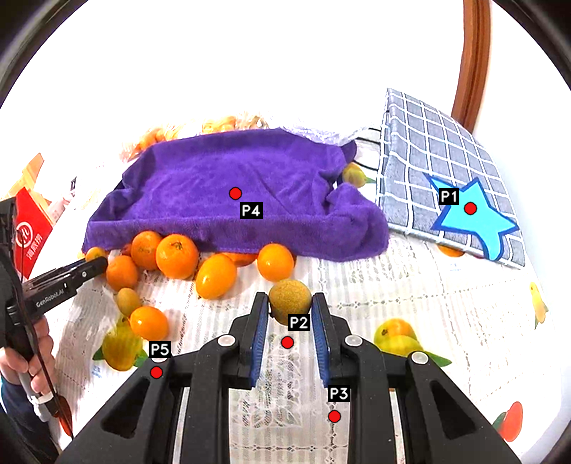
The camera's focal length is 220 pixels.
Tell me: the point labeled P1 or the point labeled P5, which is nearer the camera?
The point labeled P5

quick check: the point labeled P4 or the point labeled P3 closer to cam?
The point labeled P3

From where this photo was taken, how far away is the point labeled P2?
About 0.160 metres

